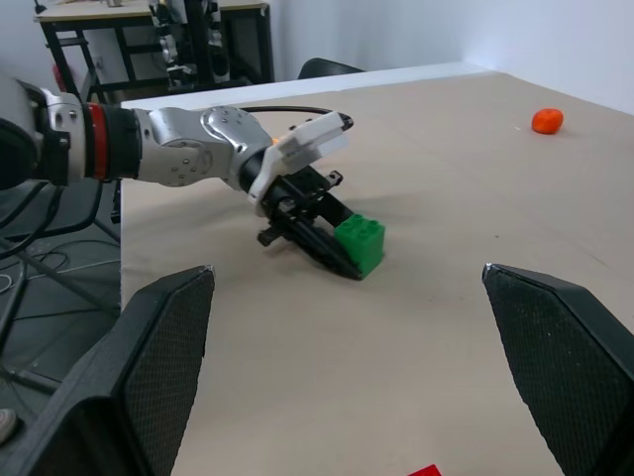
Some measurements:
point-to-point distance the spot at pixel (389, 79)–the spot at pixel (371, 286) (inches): 25.7
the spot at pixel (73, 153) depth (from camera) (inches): 11.2
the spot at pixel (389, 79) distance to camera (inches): 32.8
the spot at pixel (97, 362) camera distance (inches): 2.3
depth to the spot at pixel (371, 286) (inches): 12.2
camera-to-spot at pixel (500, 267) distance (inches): 3.7
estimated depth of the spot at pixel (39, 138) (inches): 10.4
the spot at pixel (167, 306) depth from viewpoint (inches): 2.8
